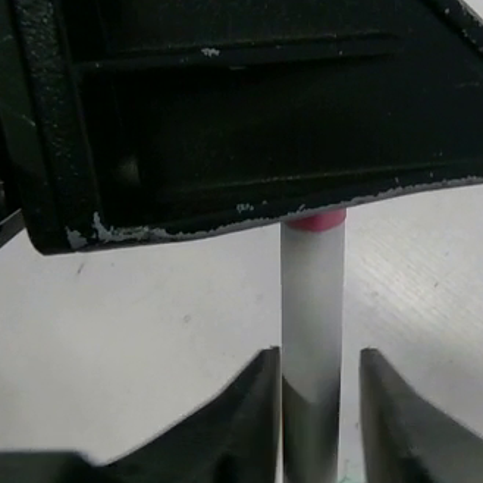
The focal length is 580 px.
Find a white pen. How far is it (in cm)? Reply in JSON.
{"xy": [313, 240], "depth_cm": 10.2}
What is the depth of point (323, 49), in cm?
8.4
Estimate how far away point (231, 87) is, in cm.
8.3
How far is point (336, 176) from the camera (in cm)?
9.2
